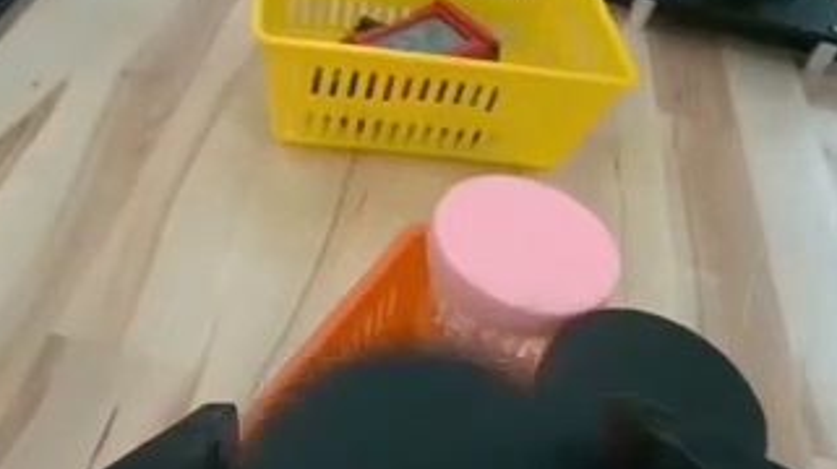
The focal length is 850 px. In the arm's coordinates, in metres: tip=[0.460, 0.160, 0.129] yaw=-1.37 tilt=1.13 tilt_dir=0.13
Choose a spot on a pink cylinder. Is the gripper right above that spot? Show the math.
Pink cylinder: at (522, 254)
Spot straight below the gripper: (430, 439)
Error right in the picture: about 0.033 m
Error up in the picture: about 0.075 m
Picture right, in the arm's axes = (cos(yaw), sin(yaw)) = (cos(-1.37), sin(-1.37)) = (0.199, -0.980)
Picture up, in the arm's axes = (-sin(yaw), cos(yaw)) = (0.980, 0.199)
Move = error right * picture right + error up * picture up = 0.033 * (0.199, -0.980) + 0.075 * (0.980, 0.199) = (0.080, -0.017) m
New position = tip + move = (0.460, 0.160) + (0.080, -0.017) = (0.540, 0.143) m
Length of the move = sqrt(0.080^2 + (-0.017)^2) = 0.082 m
Lined up (within 0.02 m)? 0.082 >= 0.02, so no
